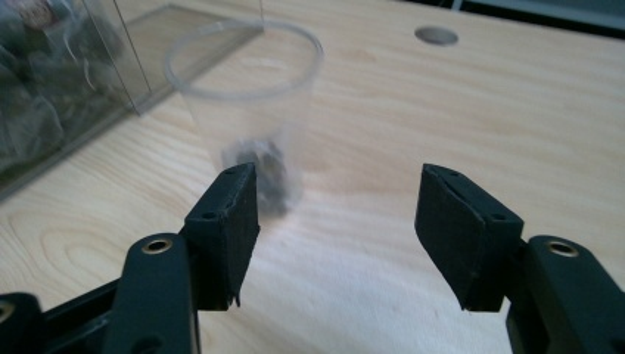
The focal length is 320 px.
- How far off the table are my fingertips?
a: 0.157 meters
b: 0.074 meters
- b
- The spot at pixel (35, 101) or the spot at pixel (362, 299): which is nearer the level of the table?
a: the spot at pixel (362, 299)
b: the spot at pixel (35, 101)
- a
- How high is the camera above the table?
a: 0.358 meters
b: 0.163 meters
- b
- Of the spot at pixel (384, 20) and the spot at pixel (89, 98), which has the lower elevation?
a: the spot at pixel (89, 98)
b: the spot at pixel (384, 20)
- b
